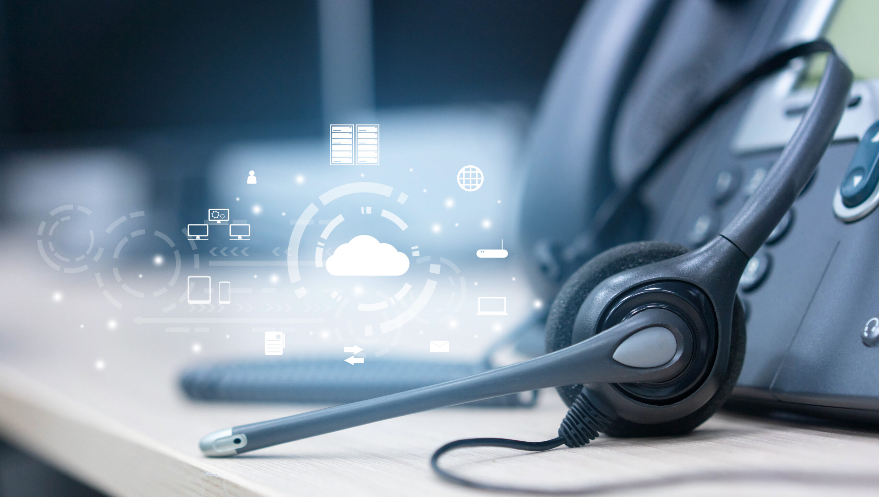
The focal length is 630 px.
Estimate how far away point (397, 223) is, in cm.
22.9
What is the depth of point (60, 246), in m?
0.252
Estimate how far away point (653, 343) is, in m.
0.163
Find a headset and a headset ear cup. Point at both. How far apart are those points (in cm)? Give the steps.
Headset: pixel (621, 312), depth ≈ 17.0 cm
Headset ear cup: pixel (590, 282), depth ≈ 18.8 cm
Difference across the image ≈ 0.8 cm
Depth difference = 18.8 - 17.0 = 1.8 cm
Straight-line distance = sqrt(difference across the image^2 + depth difference^2) = sqrt(0.8^2 + 1.8^2) = 2.0 cm
